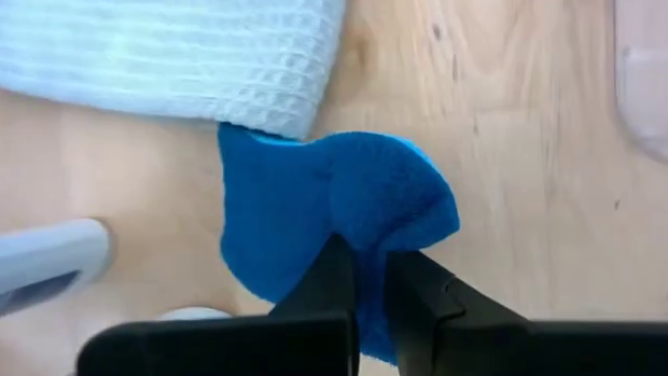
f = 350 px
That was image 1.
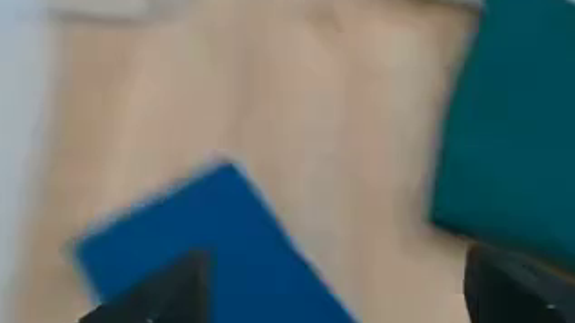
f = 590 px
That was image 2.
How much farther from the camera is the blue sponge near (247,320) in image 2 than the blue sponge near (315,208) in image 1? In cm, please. 7.6 cm
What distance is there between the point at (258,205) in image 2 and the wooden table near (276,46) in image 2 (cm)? 9.2 cm
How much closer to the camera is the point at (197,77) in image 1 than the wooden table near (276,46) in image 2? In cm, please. 13.3 cm
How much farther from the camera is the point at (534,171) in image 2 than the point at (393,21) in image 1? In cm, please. 8.4 cm
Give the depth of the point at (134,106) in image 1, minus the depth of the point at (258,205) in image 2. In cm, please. -6.0 cm
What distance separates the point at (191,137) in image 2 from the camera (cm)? 24.8 cm
